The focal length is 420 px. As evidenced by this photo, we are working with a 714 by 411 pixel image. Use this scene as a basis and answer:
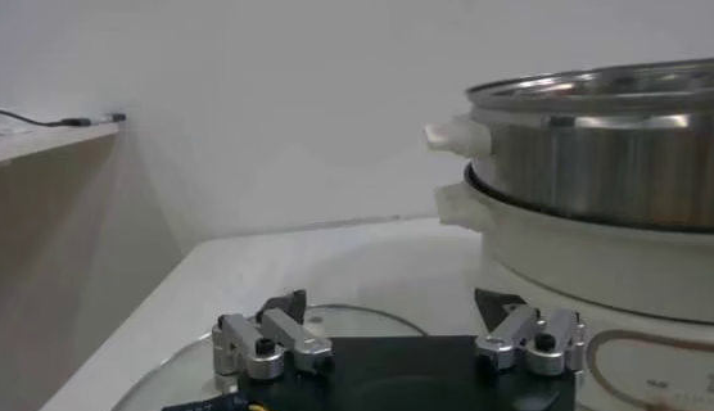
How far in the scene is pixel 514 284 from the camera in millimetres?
306

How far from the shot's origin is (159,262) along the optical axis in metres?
0.740

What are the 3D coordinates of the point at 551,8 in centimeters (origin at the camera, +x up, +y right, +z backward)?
(28.0, 27.7, -58.3)

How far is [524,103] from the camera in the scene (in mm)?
252

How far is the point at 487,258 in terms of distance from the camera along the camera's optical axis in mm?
340

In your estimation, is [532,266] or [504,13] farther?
[504,13]

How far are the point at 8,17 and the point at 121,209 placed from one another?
317mm

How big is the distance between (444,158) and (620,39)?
1.002 ft

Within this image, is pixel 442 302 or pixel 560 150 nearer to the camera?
pixel 560 150

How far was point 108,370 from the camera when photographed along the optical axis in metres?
0.411

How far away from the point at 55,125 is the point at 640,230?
27.10 inches

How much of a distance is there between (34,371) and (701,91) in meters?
1.074

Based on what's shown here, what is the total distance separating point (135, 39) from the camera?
0.623 m

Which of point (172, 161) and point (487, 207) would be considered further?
point (172, 161)

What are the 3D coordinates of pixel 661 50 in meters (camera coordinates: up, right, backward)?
(0.228, 0.450, -0.598)

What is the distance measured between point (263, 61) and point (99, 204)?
14.51 inches

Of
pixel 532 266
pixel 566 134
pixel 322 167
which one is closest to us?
pixel 566 134

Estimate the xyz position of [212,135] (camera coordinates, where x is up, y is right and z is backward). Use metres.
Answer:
(0.110, -0.226, -0.665)

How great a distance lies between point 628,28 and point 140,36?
0.713m

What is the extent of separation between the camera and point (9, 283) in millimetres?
762

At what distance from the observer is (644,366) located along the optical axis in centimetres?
24.2

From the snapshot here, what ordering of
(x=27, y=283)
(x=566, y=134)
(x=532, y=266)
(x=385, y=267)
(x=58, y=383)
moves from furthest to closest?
(x=58, y=383), (x=27, y=283), (x=385, y=267), (x=532, y=266), (x=566, y=134)

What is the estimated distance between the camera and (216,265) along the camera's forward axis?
0.610 meters
